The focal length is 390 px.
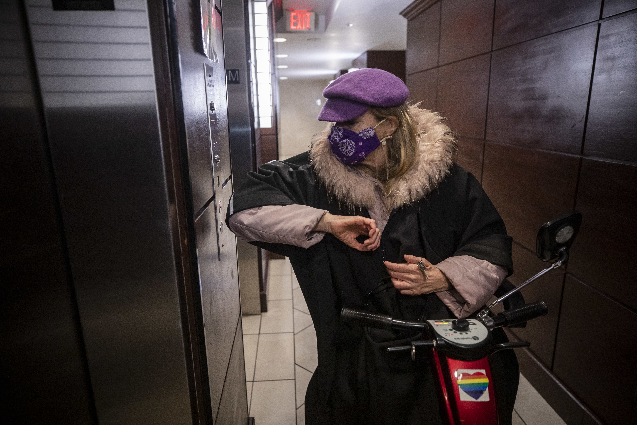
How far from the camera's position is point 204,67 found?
1167 mm

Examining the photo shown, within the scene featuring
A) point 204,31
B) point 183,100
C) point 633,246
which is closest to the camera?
point 183,100

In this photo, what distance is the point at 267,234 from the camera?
1217 mm

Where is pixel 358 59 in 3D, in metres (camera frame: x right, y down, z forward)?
(0.96, -3.64, 9.19)

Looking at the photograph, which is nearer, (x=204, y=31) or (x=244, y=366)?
(x=204, y=31)

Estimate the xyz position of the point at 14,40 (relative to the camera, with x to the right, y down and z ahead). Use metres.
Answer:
(-0.62, -0.35, 0.79)

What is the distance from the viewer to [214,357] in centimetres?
122

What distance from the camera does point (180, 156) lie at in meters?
0.96

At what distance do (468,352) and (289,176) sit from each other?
794 mm

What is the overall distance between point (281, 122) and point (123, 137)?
1480 centimetres

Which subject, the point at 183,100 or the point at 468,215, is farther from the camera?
the point at 468,215

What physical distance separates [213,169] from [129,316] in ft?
1.73

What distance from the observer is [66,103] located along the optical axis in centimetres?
83

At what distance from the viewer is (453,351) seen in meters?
0.97

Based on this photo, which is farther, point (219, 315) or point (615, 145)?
point (615, 145)

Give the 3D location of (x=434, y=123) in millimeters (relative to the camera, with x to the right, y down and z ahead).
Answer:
(433, -333, 1441)

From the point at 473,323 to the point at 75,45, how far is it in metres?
1.16

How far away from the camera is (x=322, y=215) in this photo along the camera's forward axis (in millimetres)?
1220

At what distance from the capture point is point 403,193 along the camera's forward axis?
1298mm

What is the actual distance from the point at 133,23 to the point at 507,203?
2357mm

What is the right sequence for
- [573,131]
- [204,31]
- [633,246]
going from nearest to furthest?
[204,31], [633,246], [573,131]

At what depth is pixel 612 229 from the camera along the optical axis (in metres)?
1.70

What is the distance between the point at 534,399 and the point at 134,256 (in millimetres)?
2376
